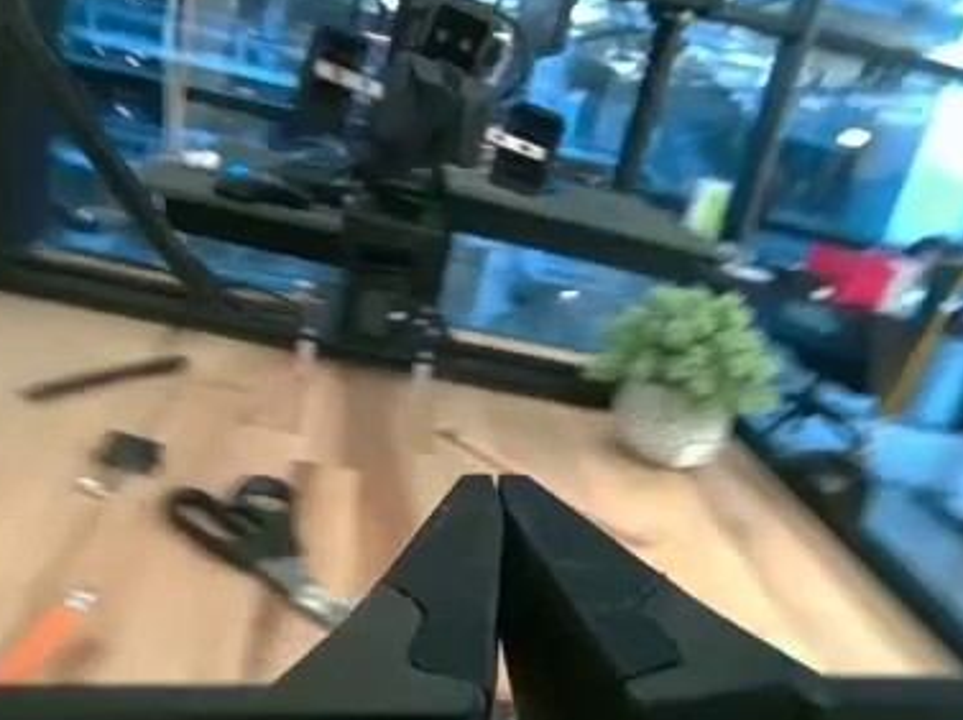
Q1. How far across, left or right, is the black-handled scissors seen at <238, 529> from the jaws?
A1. Left by 11.1 cm.

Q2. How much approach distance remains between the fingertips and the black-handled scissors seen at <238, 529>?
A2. Approximately 28.6 cm.

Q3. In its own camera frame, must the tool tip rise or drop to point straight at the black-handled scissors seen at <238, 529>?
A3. Down.

